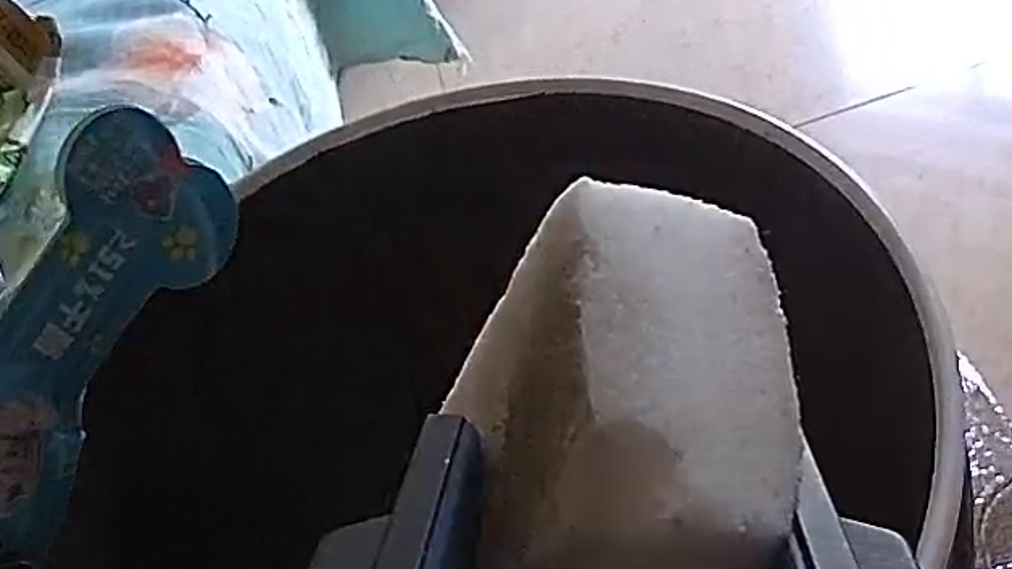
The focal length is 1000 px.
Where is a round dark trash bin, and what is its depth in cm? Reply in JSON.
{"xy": [257, 408], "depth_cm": 26.0}
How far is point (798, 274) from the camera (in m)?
0.22
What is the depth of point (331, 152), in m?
0.26
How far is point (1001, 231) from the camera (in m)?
0.84
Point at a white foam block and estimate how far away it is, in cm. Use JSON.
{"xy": [624, 387], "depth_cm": 10.0}
